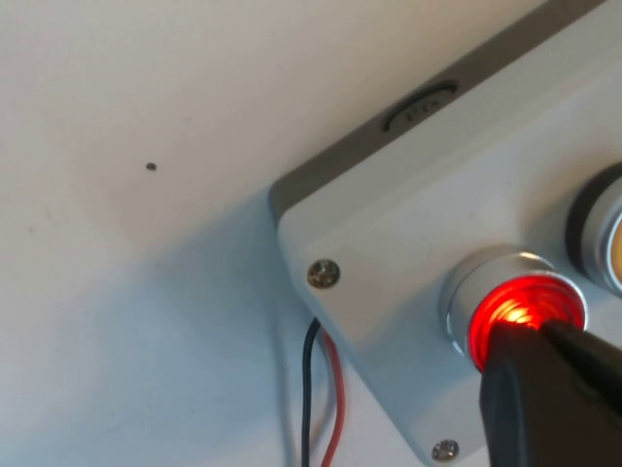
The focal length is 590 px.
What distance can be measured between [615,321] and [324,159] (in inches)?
3.34

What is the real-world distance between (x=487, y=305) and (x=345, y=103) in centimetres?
8.0

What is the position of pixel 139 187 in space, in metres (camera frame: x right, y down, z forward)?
(-0.048, -0.016, 0.171)

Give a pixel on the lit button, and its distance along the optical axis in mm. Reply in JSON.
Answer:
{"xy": [509, 300], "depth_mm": 115}

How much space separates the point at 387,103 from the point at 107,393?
12.6cm

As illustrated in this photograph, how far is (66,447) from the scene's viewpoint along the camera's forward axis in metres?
0.19

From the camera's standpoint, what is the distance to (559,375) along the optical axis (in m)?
0.09

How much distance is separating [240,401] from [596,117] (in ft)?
0.45

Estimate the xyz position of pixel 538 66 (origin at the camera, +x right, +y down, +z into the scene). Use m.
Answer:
(0.046, -0.035, 0.117)

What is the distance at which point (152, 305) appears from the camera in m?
0.18

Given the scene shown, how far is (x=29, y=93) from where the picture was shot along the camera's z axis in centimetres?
16.0

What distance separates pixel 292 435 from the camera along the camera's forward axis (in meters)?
0.20

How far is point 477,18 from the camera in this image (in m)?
0.17

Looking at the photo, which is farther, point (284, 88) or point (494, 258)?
point (284, 88)

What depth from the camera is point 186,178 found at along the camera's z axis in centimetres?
17.1

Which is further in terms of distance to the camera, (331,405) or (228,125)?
(331,405)

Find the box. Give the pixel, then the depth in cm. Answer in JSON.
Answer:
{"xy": [390, 243], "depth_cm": 11.9}

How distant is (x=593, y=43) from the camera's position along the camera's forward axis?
0.12 meters
